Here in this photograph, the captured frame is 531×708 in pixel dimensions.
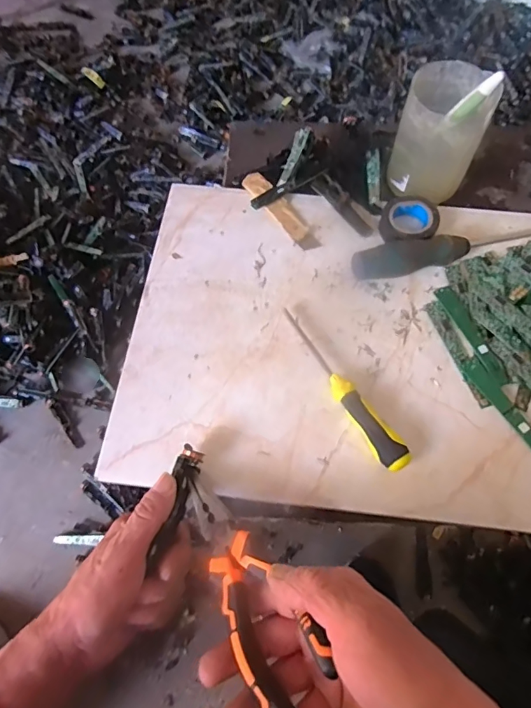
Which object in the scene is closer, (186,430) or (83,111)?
(186,430)

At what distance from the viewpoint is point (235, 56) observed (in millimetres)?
1128

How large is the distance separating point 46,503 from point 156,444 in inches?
19.81

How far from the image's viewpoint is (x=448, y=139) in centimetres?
38.9

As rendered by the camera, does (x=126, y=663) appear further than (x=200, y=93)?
No

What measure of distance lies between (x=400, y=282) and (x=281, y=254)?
109mm

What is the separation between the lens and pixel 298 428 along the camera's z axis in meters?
0.363

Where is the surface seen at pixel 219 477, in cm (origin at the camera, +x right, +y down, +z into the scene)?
(-3.4, 9.1, 34.7)

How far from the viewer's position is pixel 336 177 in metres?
0.460

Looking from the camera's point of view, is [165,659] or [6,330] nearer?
[165,659]

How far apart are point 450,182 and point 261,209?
0.584 ft

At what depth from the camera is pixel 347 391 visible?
35.9 cm

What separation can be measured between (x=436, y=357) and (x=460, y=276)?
0.084 metres

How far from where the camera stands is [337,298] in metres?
0.411

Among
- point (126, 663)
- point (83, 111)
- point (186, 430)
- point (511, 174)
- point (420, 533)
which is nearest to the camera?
point (186, 430)

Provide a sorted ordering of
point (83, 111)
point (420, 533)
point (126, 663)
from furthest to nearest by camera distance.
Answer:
point (83, 111), point (420, 533), point (126, 663)

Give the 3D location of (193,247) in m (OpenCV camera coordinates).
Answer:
(-0.066, -0.097, 0.431)

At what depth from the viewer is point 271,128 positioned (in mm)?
496

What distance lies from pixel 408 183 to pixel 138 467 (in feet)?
1.137

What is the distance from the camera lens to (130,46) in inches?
45.62

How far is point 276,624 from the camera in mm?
273

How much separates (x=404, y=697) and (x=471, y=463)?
0.189 m

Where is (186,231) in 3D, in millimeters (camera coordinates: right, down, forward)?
(-74, -114, 438)
